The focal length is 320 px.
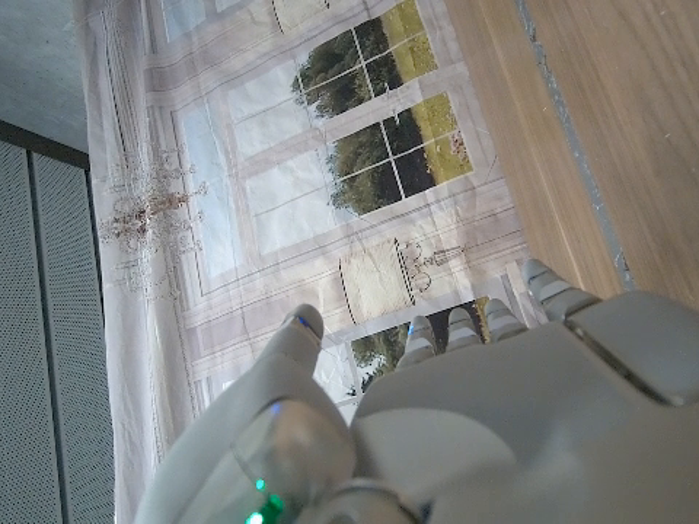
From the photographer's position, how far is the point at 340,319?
56.3 cm

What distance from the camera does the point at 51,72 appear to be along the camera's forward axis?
124.1cm

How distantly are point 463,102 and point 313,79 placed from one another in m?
0.299

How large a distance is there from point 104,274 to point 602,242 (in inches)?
34.62

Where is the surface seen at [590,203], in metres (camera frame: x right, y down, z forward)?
(0.205, -0.046, 0.253)

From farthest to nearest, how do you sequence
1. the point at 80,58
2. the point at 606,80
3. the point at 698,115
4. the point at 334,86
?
the point at 80,58, the point at 334,86, the point at 606,80, the point at 698,115

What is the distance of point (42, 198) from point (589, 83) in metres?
1.781

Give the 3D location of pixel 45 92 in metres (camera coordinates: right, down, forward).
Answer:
(-1.060, -0.549, 1.311)

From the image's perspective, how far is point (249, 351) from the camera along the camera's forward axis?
61.1 centimetres

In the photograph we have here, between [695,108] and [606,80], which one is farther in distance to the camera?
[606,80]

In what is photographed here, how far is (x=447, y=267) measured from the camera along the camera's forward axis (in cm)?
52.2

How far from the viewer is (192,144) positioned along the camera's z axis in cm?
74.1

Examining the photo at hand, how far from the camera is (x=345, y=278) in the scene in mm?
573

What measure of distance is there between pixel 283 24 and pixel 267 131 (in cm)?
21.9

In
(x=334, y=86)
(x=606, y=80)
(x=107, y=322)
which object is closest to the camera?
(x=606, y=80)

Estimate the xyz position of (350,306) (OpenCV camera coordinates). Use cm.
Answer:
(0.5, 7.1, 56.2)

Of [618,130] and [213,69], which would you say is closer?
[618,130]

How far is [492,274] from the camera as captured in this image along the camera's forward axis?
0.499 metres

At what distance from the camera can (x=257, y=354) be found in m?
0.602

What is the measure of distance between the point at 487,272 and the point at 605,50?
0.351 metres

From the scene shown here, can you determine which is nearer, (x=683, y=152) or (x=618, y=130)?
(x=683, y=152)

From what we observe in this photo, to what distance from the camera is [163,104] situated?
784mm

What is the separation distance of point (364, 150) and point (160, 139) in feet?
1.537
